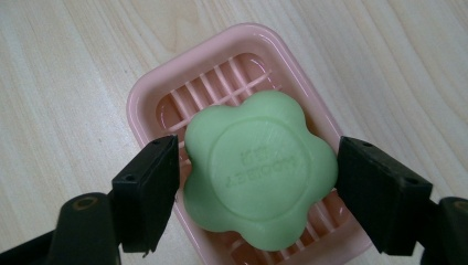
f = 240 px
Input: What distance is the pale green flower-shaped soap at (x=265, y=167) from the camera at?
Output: 9.1 cm.
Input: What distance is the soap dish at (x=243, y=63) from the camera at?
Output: 12.4 cm.
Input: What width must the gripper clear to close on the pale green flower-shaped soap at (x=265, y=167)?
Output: 5.6 cm.
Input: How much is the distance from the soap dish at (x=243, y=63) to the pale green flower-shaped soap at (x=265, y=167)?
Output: 5.9 cm.
